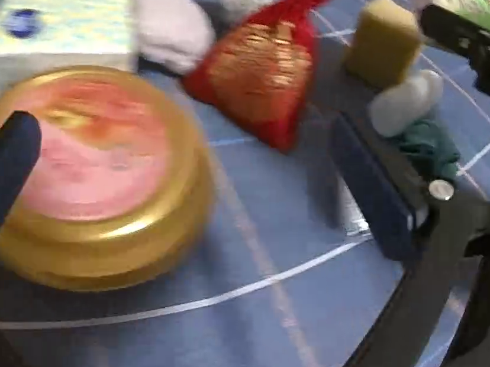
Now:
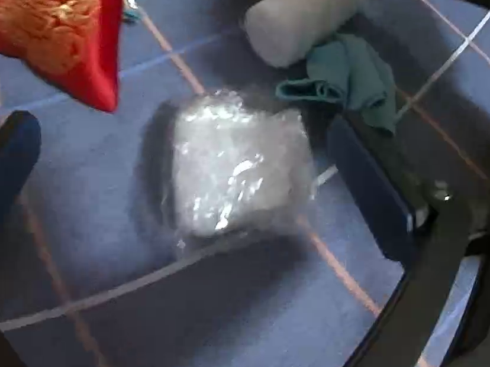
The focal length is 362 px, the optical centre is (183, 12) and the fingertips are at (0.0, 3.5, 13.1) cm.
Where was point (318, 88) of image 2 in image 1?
[421, 149]
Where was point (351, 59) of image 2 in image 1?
[436, 135]
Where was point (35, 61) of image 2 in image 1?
[236, 110]
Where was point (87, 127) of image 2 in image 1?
[273, 162]
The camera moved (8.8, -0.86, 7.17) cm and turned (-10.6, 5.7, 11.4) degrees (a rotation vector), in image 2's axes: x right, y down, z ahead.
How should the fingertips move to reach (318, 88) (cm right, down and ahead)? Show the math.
Same point in image 1: (421, 149)
Lens distortion: too large to triangulate
Depth ~ 13.5 cm
Right of the camera ~ 5.4 cm
Down from the camera ~ 3.0 cm
From the fingertips = (right, down, depth) - fingertips = (5.4, 3.0, 13.5) - (0.0, 3.5, 13.1) = (5.4, -0.5, 0.4) cm
Between the fingers? no
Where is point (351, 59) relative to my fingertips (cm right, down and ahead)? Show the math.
Same point in image 1: (436, 135)
Lens distortion: too large to triangulate
Depth ~ 14.4 cm
Right of the camera ~ 7.3 cm
Down from the camera ~ 2.0 cm
From the fingertips = (right, down, depth) - fingertips = (7.3, 2.0, 14.4) - (0.0, 3.5, 13.1) = (7.3, -1.5, 1.3) cm
Between the fingers? no
